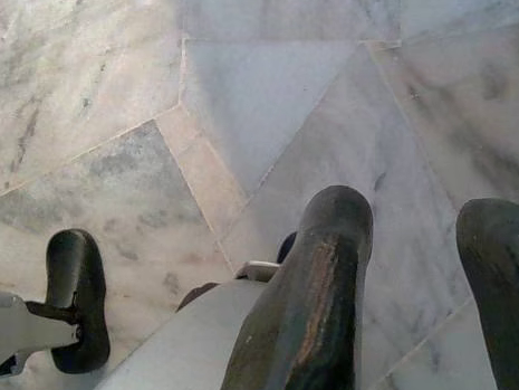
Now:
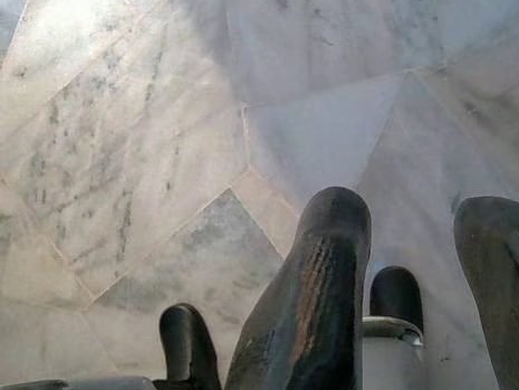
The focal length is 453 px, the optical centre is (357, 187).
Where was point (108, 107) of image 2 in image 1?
[30, 1]
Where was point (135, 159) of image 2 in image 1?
[52, 65]
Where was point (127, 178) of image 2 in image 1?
[39, 84]
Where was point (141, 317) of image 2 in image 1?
[27, 236]
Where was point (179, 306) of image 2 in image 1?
[74, 232]
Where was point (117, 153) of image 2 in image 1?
[32, 55]
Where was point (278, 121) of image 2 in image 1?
[219, 61]
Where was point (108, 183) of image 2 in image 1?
[15, 85]
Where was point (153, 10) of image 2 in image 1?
out of view
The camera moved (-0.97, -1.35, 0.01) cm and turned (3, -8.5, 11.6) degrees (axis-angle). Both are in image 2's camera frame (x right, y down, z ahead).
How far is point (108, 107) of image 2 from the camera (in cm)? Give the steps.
Same point in image 1: (30, 1)
Lens distortion: small
With the camera's turn undone = (30, 1) rotated by (-3, 8.5, -11.6) degrees = (102, 99)
Shift in y = 99 − 107 = -8 px, too small to triangulate
Estimated depth ≈ 72.1 cm
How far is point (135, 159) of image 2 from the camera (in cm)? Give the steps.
Same point in image 1: (52, 65)
Lens distortion: small
With the camera's turn undone = (52, 65) rotated by (-3, 8.5, -11.6) degrees = (129, 150)
Shift in y = 150 − 159 = -9 px, too small to triangulate
Estimated depth ≈ 70.9 cm
